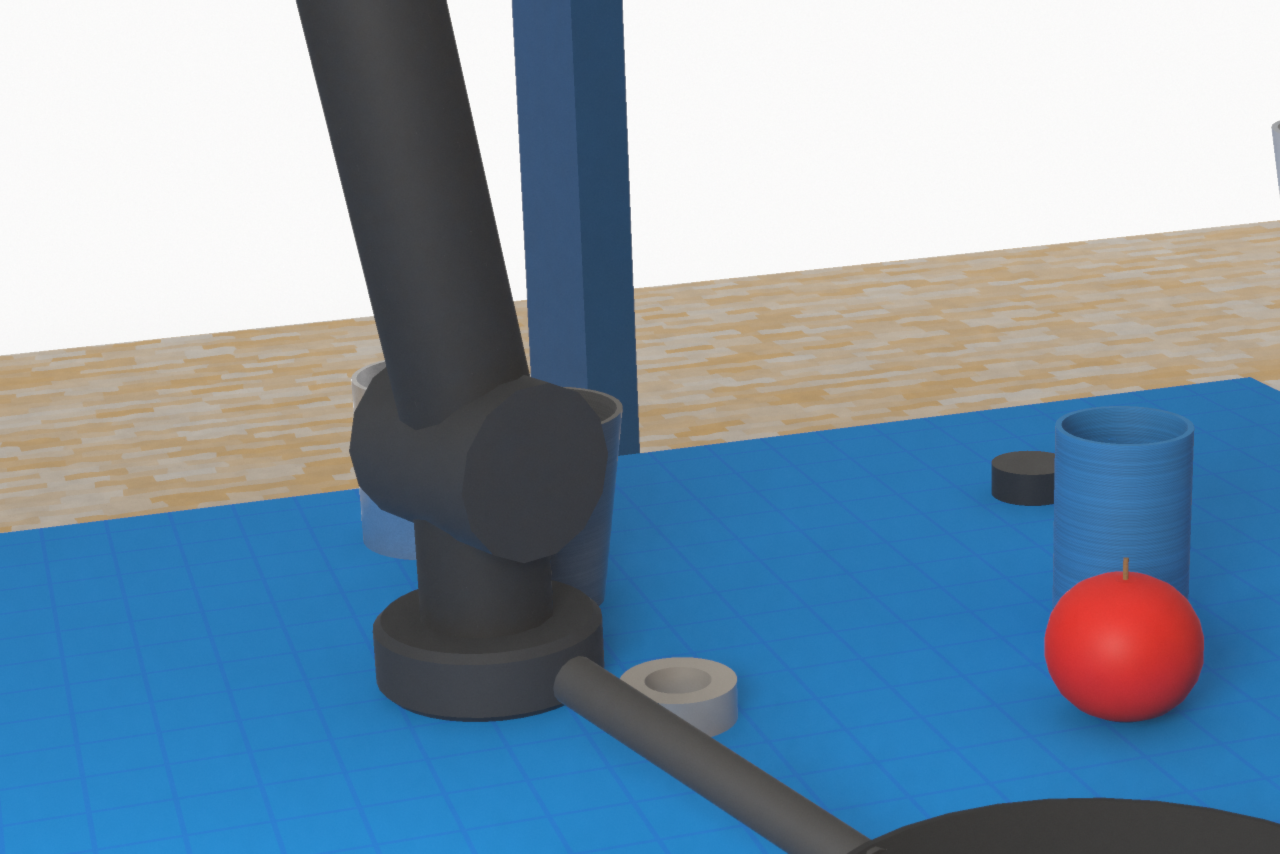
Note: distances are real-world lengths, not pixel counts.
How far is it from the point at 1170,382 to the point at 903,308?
0.85 meters

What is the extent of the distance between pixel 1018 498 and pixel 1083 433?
7.31 inches

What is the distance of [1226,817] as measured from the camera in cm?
90.9

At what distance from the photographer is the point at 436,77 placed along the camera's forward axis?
1045mm

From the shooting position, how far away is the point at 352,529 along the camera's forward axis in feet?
4.60

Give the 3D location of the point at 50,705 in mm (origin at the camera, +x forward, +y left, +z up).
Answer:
(1166, 291, -137)

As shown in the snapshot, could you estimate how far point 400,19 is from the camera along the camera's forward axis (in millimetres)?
1027

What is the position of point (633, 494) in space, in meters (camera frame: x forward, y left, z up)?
(1.445, 0.004, -0.041)

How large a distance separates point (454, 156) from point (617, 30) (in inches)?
101.08

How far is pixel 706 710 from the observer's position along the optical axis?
1098mm

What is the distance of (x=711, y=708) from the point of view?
109.9cm

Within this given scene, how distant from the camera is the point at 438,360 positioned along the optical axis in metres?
1.09

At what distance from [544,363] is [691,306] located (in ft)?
5.76

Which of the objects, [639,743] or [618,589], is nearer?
[639,743]

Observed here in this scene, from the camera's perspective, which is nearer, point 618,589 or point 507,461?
point 507,461

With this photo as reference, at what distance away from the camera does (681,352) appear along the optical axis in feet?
17.44

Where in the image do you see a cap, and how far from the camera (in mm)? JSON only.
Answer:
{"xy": [1024, 478], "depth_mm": 1393}
